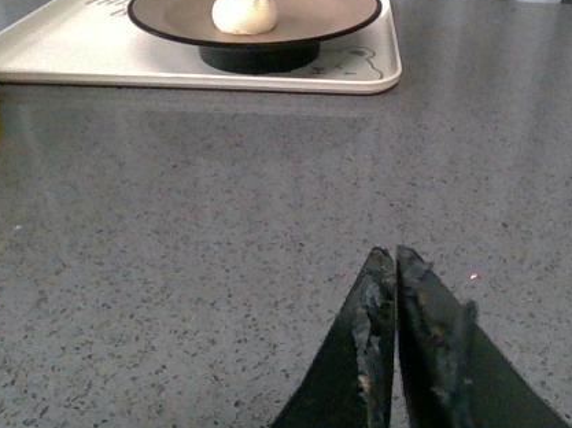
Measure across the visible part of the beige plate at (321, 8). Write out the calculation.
Real span ≈ 21.7 cm
Opposite edges: (128, 9), (380, 9)
Span in pixels = 380 − 128 = 252 px
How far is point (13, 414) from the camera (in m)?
0.203
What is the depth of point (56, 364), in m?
0.221
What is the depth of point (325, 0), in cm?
55.7
